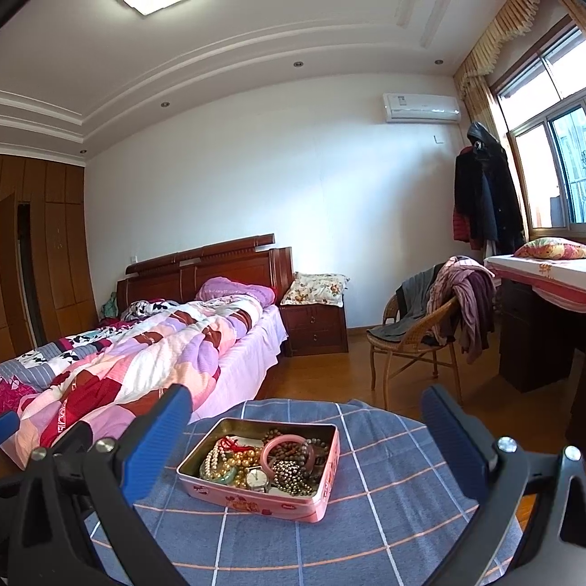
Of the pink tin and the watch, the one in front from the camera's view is the pink tin.
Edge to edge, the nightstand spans 19.7 inches.
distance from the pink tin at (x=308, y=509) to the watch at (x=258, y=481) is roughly 3.9 inches
